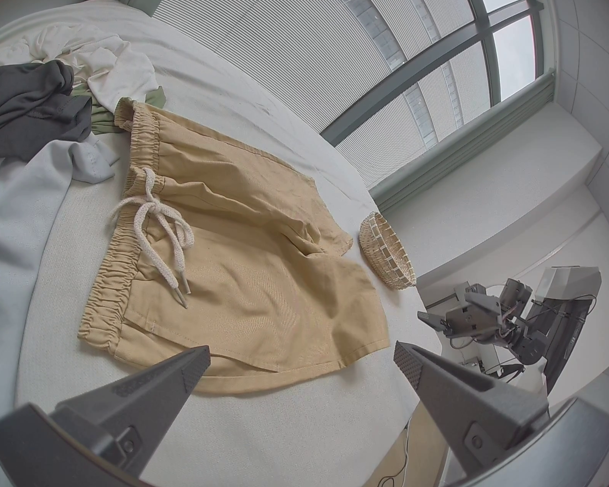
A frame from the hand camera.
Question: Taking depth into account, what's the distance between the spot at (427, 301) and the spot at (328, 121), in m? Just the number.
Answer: 2.24

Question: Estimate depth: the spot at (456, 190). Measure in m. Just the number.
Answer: 1.63

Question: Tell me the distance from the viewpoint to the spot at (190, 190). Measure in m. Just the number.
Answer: 0.18

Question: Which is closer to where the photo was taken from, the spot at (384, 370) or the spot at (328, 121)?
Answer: spot at (384, 370)

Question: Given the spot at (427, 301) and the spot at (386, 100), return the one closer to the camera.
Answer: spot at (386, 100)

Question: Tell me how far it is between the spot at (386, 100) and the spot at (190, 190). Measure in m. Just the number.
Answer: 1.49

